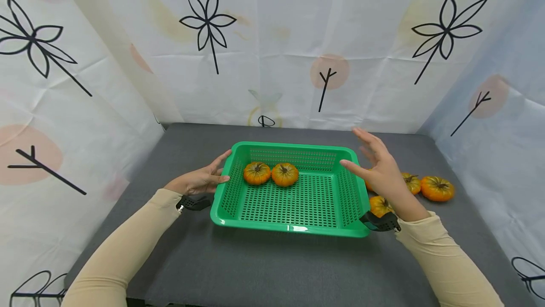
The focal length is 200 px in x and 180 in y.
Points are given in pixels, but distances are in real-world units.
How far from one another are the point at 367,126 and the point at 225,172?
1.759 feet

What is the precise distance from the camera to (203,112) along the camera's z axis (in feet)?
2.38

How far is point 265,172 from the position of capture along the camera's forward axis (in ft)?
1.88

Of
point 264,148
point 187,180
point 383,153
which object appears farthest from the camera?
point 264,148

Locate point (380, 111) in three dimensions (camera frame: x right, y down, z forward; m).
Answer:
(0.359, -0.156, 0.673)

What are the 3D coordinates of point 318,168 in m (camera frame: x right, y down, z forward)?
(0.137, 0.053, 0.618)

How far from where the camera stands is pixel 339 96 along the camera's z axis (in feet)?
2.14

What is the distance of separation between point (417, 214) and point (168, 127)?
0.84m

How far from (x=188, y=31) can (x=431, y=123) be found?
87.5 cm

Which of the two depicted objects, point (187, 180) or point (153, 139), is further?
point (153, 139)

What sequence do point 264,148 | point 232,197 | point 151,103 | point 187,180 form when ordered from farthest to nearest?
point 151,103 > point 264,148 > point 232,197 > point 187,180

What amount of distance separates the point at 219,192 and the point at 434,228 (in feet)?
1.34

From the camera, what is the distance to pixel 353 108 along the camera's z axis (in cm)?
68.2

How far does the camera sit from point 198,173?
0.46 metres

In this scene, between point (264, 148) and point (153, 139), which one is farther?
point (153, 139)

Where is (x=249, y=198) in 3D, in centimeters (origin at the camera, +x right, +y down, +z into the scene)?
(-6.9, 14.2, 56.8)

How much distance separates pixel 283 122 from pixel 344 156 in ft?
0.95

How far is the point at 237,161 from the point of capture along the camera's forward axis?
1.854 ft

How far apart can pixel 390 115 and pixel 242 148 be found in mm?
514

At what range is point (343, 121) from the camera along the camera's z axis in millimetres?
725

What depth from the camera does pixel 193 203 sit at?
1.404 feet

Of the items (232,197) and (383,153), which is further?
(232,197)

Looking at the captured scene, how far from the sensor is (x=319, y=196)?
56.9 centimetres
